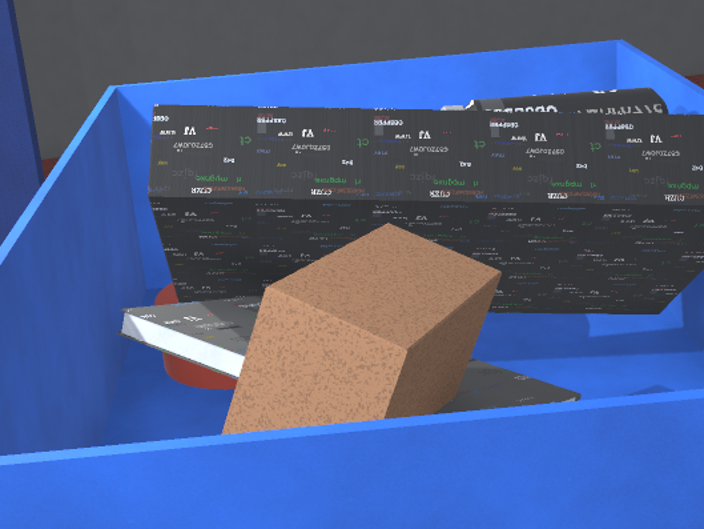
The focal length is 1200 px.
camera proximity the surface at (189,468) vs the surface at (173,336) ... the surface at (189,468)
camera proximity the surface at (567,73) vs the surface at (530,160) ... the surface at (530,160)
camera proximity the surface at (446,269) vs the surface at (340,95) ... the surface at (446,269)
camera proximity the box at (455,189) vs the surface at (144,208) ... the box at (455,189)
